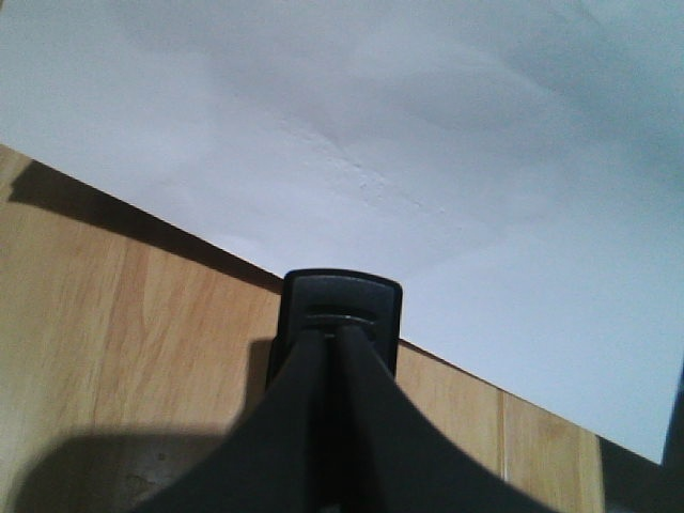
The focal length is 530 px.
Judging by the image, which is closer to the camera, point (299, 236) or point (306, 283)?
point (306, 283)

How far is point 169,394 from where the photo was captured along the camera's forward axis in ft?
0.665

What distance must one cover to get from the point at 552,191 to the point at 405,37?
0.313 feet

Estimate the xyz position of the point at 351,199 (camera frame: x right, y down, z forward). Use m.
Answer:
(0.010, -0.016, 0.223)

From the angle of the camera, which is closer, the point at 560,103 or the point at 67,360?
the point at 67,360

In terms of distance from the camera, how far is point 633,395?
0.725ft

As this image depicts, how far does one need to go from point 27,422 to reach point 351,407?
164mm

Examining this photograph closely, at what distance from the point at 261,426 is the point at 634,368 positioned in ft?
0.672

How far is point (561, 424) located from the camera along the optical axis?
214 millimetres

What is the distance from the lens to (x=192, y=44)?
0.217m

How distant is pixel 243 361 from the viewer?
8.27 inches

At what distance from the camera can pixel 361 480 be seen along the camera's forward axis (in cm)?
6.4

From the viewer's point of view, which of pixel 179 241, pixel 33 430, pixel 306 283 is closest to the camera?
pixel 306 283

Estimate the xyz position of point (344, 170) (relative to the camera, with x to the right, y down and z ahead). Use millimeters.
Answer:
(7, -28, 224)

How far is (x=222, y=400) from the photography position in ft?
0.669

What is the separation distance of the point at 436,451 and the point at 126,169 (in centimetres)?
17.1

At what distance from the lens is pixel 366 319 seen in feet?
0.427

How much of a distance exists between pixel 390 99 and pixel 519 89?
6.3 cm

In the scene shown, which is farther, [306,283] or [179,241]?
[179,241]

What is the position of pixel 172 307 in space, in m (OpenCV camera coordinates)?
(-0.063, 0.029, 0.216)

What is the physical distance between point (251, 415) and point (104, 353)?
0.485 ft

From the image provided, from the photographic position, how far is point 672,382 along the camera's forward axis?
0.230m

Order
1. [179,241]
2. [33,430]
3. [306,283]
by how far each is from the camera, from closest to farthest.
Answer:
[306,283] → [33,430] → [179,241]
